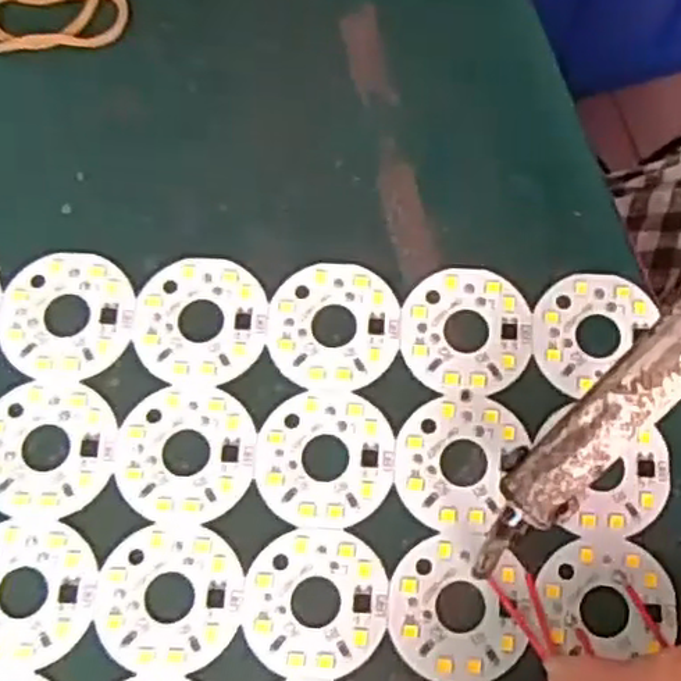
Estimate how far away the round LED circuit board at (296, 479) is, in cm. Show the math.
Opposite edges: (256, 459), (393, 459)
Physical size ≈ 3.1 cm
Size in pixels = 393 − 256 = 137 px
Focal length ≈ 890 px
Depth = focal length × physical size / size in pixels = 890 × 3.1 / 137 = 20.1 cm
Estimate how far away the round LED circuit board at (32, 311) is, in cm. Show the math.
Opposite edges: (0, 316), (132, 316)
Physical size ≈ 3.1 cm
Size in pixels = 132 − 0 = 132 px
Depth = focal length × physical size / size in pixels = 890 × 3.1 / 132 = 20.9 cm
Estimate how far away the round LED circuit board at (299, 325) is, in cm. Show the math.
Opposite edges: (267, 327), (398, 327)
Physical size ≈ 3.0 cm
Size in pixels = 398 − 267 = 131 px
Depth = focal length × physical size / size in pixels = 890 × 3.0 / 131 = 20.4 cm
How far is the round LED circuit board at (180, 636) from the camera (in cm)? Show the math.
Opposite edges: (170, 524), (170, 675)
Physical size ≈ 3.2 cm
Size in pixels = 675 − 524 = 151 px
Depth = focal length × physical size / size in pixels = 890 × 3.2 / 151 = 18.9 cm
